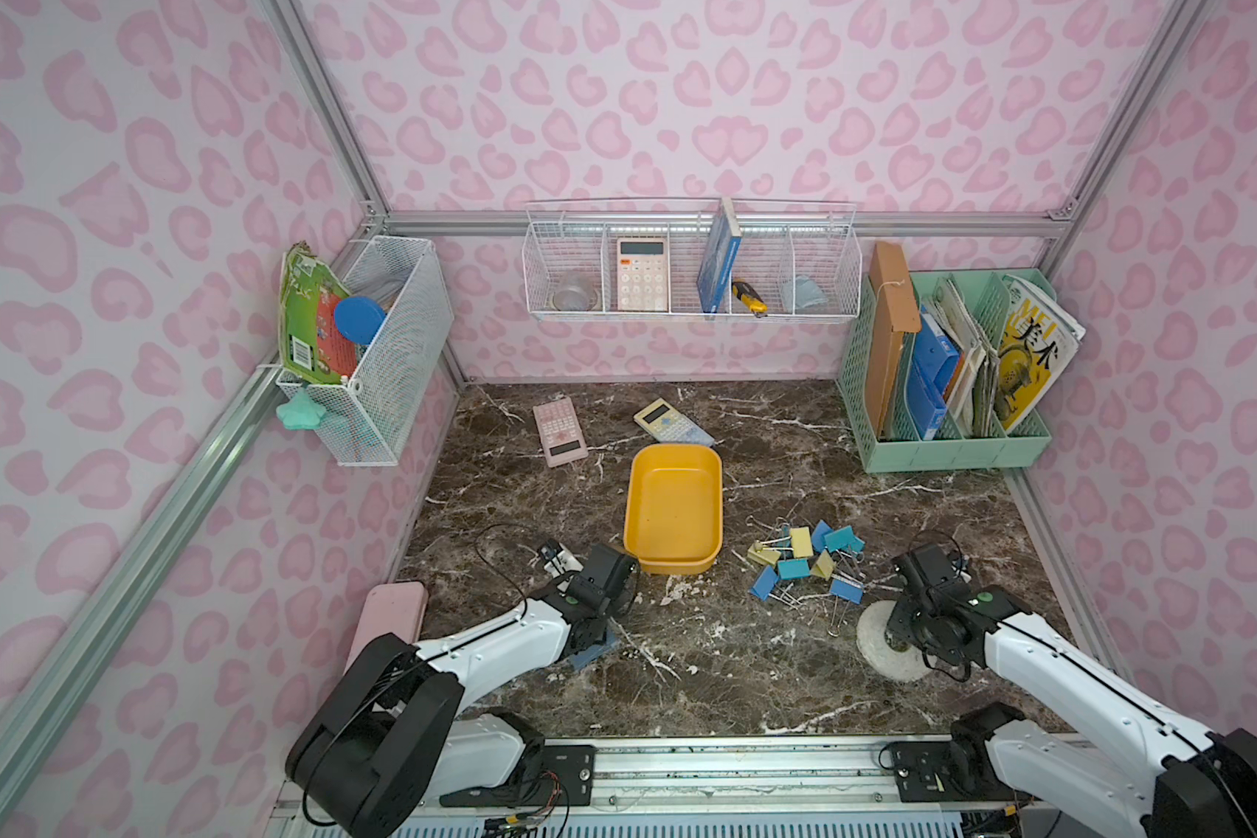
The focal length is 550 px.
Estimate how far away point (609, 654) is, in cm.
85.6
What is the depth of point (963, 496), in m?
1.036
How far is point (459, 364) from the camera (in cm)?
123.3
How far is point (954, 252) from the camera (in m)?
1.043
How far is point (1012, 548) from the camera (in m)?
0.965
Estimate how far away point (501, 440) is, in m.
1.134
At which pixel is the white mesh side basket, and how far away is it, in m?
(409, 279), 0.837 m
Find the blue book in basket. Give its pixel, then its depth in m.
(720, 256), 0.889 m
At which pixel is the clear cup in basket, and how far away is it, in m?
(567, 299), 0.980 m
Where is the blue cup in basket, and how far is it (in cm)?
(801, 293), 103.4 cm
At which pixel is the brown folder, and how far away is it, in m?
(892, 312), 0.855 m
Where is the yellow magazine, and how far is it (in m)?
(1041, 336), 0.992 m
